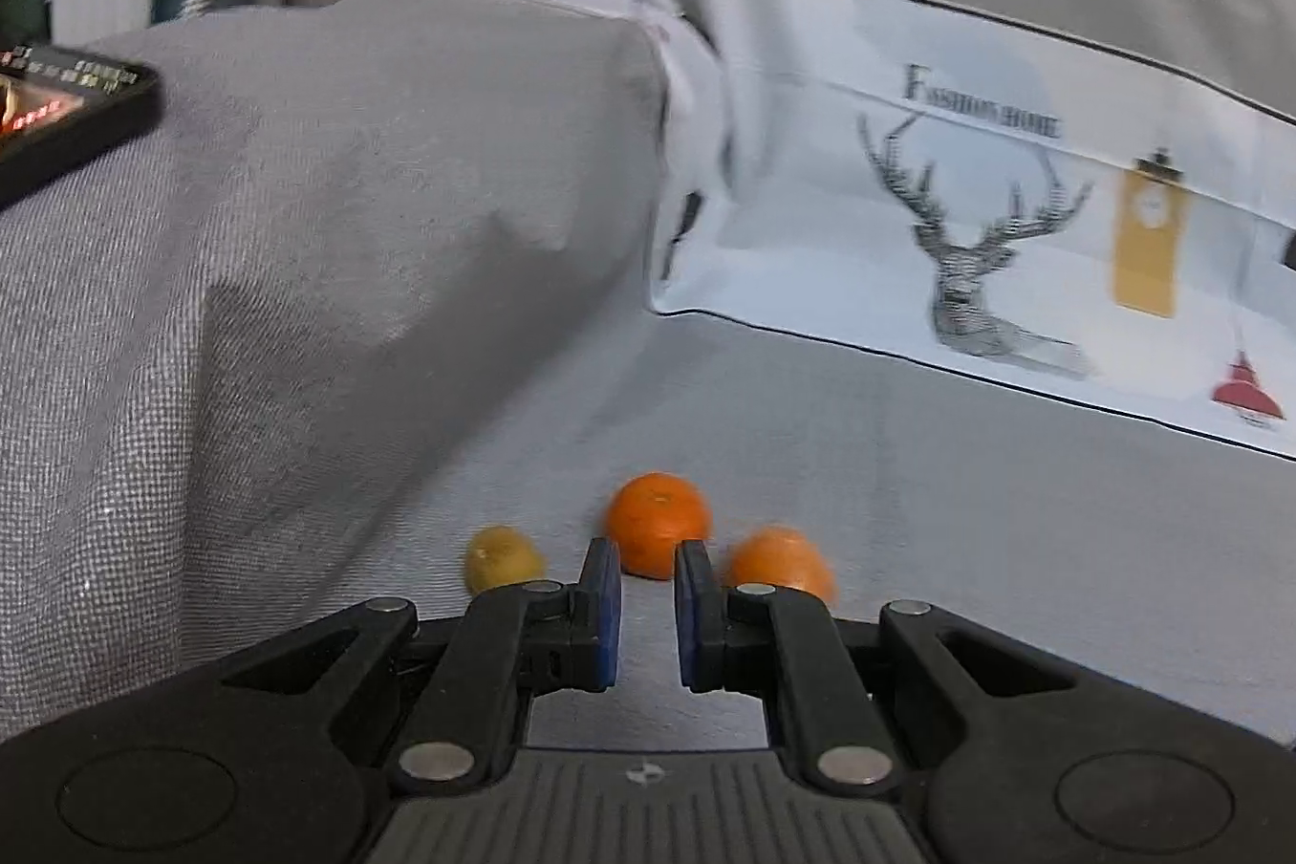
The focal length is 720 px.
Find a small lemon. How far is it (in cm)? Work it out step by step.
Location: (498, 557)
Endpoints: (464, 565), (536, 547)
Size in the image = √((536 − 464)² + (565 − 547)²) = 74 px
Physical size ≈ 2.5 cm
Depth = focal length × physical size / size in the image = 720 × 2.5 / 74 = 24.3 cm
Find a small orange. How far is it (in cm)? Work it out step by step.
Location: (774, 557)
Endpoints: (734, 552), (830, 569)
Size in the image = √((830 − 734)² + (569 − 552)²) = 97 px
Physical size ≈ 3.3 cm
Depth = focal length × physical size / size in the image = 720 × 3.3 / 97 = 24.5 cm
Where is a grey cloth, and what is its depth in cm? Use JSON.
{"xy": [232, 385], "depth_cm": 12.3}
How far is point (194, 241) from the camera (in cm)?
11.8
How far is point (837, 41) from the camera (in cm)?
46.4
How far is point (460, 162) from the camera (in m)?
0.197
